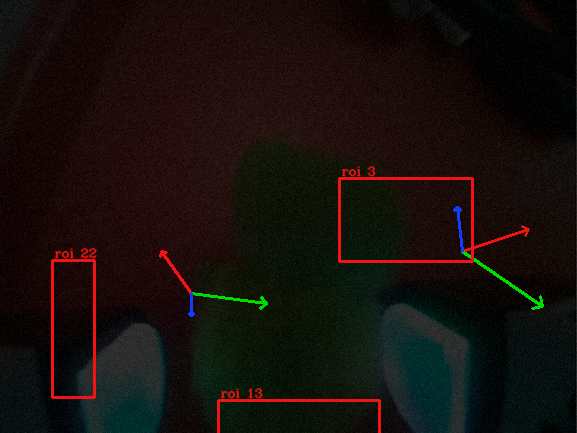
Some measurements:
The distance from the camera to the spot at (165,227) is 3.3 inches.
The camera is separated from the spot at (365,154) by 3.3 inches.
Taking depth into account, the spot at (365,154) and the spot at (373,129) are 0.3 inches apart.
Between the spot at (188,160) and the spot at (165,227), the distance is 0.8 inches.
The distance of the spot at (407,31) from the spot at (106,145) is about 3.8 inches.
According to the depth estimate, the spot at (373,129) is 3.3 inches from the camera.
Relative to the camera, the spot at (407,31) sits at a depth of 3.3 inches.
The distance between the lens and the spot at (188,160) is 3.3 inches.
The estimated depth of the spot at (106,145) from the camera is 3.3 inches.
